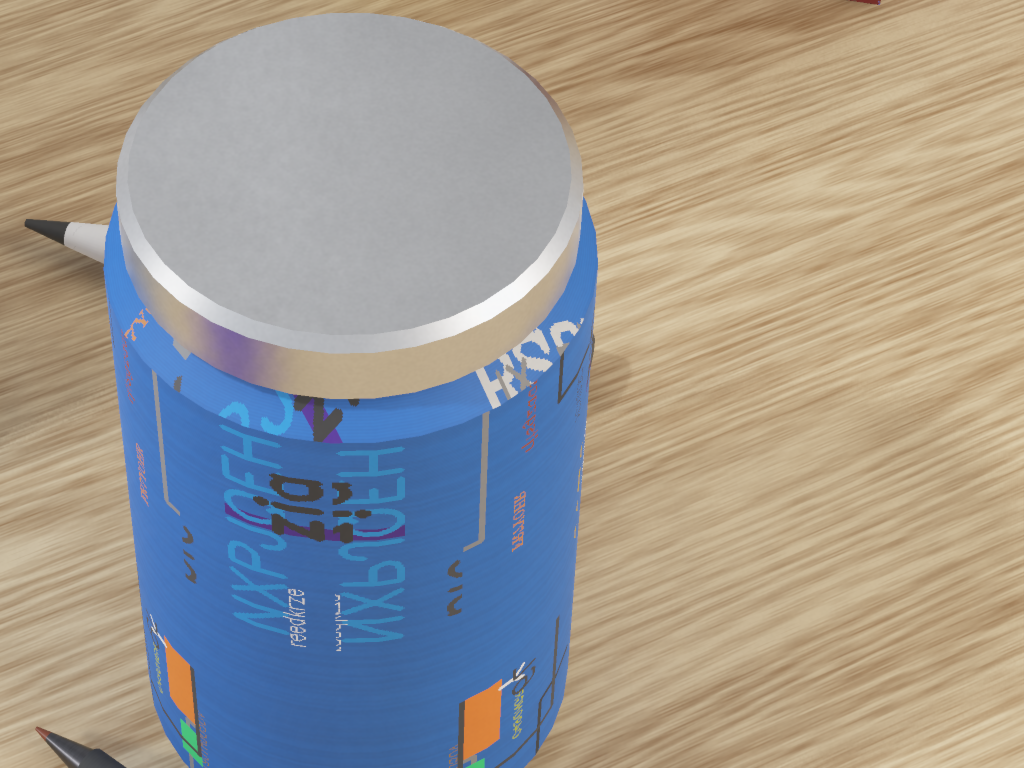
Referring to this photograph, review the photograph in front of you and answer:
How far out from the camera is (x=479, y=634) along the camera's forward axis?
0.534 m

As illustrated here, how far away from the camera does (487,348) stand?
18.89 inches

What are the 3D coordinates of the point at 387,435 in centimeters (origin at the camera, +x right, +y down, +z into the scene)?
(-2.0, 0.8, 48.2)

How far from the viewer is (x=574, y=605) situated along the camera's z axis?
0.615 m

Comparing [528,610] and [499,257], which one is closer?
[499,257]

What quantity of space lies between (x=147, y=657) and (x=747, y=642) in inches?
4.68

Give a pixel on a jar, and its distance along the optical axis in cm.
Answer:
[353,395], 47.7 cm

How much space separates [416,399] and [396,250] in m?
0.024

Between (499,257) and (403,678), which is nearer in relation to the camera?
(499,257)

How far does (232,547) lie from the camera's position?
0.510 metres

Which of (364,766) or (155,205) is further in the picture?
(364,766)

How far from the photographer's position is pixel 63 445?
0.637 metres

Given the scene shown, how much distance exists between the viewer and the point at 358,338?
46.9 cm

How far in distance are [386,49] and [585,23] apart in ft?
0.714

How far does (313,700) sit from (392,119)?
10.7 cm

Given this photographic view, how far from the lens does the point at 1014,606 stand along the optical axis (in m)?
0.618

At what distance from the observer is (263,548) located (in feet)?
1.662

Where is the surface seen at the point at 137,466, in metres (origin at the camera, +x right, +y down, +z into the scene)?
(-0.063, 0.014, 0.521)
